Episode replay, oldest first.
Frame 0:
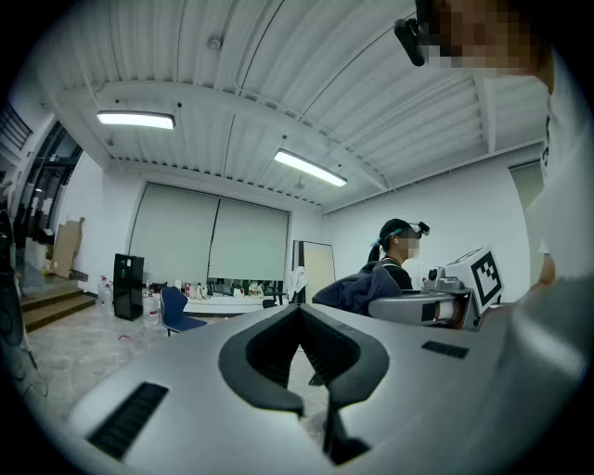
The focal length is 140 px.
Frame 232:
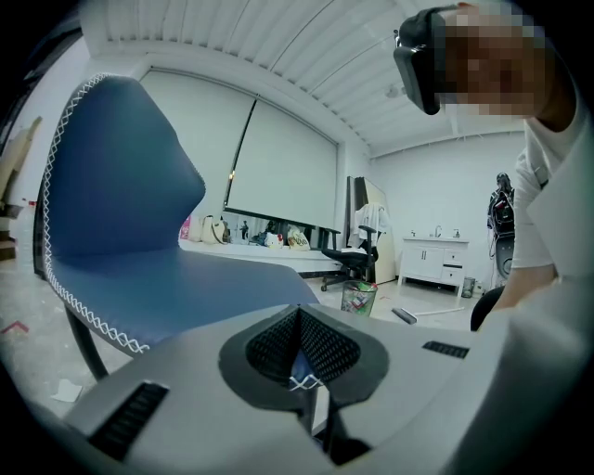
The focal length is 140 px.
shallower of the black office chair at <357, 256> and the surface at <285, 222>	The black office chair at <357, 256>
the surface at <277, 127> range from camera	1.81 metres
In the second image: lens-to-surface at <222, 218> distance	1.55 metres
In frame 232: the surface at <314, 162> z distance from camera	2.22 metres
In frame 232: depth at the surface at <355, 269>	1.67 metres
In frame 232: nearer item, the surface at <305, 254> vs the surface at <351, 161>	The surface at <305, 254>
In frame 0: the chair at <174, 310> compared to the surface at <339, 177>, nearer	The chair at <174, 310>
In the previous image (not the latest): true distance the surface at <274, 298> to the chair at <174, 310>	1.94 metres
